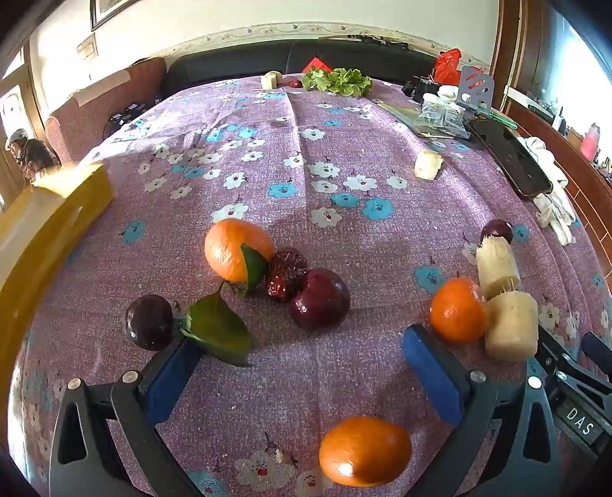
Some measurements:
Seen from the camera, of point (337,207) and point (433,429) the further one is point (337,207).
Along the camera's viewing axis, point (349,409) is 8.8cm out.
Seen from the camera, point (501,300) lies at a depth of 9.3cm.
The camera sees point (371,385) at a depth of 9.5cm.
The image puts point (361,413) at a depth of 8.7cm.
Looking through the camera, point (495,335) is about 8.6cm away.
As the crow flies, point (433,429) to point (337,207) is 14.9cm.
